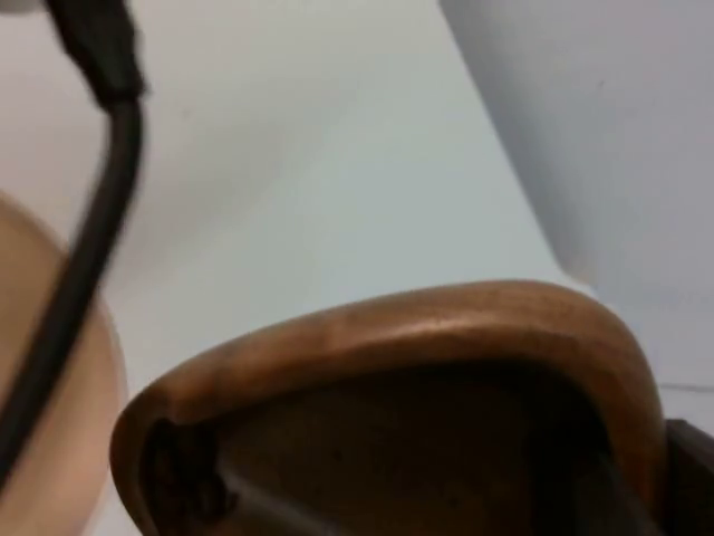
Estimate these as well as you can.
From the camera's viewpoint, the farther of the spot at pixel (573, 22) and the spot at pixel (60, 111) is the spot at pixel (573, 22).
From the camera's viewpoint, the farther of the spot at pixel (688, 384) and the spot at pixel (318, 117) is the spot at pixel (688, 384).
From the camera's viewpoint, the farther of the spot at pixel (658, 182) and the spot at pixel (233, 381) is the spot at pixel (658, 182).
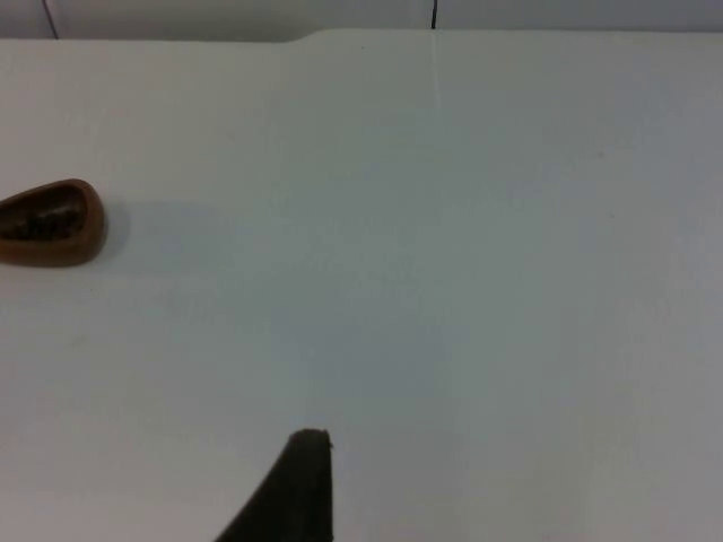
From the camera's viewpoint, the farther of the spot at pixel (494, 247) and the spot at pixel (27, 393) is the spot at pixel (494, 247).
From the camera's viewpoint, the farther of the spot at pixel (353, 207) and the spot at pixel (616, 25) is the spot at pixel (616, 25).
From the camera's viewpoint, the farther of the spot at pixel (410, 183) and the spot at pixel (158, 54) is the spot at pixel (158, 54).
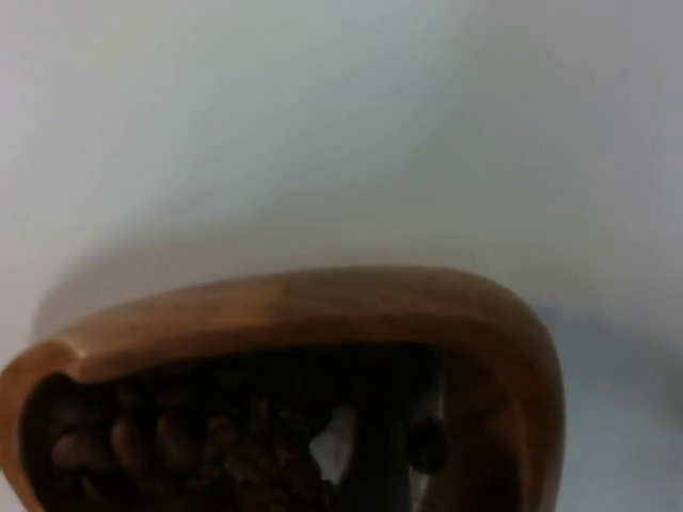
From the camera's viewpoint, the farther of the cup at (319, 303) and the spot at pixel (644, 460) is the spot at pixel (644, 460).
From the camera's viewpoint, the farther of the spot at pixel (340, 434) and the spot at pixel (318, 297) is the spot at pixel (340, 434).
